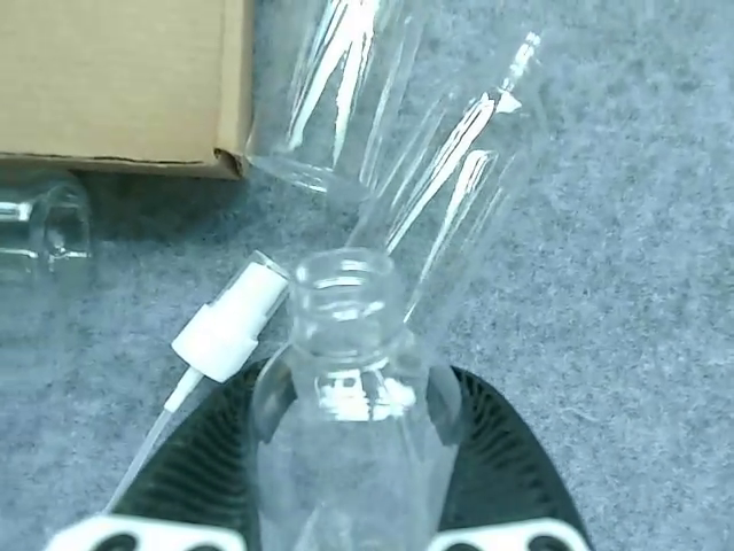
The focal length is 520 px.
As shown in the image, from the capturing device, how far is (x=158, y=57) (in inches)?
6.65

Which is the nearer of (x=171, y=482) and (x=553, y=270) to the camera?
(x=171, y=482)

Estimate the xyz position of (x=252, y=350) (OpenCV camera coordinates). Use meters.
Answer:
(-0.042, 0.025, 0.171)

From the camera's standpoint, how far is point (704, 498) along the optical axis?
0.21 meters

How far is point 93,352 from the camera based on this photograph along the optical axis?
0.18 metres

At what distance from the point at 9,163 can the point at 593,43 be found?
0.649ft

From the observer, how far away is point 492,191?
192 mm

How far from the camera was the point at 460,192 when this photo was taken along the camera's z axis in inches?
7.49

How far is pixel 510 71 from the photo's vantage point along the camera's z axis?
0.19 meters

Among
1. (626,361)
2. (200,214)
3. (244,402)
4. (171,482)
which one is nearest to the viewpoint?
(171,482)

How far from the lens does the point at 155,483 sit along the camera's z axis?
0.08m

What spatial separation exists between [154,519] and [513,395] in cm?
14.7

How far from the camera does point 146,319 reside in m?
0.18

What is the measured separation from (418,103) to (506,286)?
0.244 feet

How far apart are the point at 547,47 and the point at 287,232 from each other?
0.388 feet

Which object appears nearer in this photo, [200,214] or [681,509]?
[200,214]

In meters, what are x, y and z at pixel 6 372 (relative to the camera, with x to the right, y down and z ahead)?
(-0.125, 0.032, 0.173)

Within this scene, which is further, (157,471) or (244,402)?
(244,402)

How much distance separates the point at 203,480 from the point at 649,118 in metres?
0.20

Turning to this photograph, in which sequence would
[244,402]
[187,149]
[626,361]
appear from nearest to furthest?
[244,402] < [187,149] < [626,361]

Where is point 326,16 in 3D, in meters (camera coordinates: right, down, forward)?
(-0.019, -0.091, 0.183)

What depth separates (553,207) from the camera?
19.5 centimetres

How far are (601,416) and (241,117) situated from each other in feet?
0.55
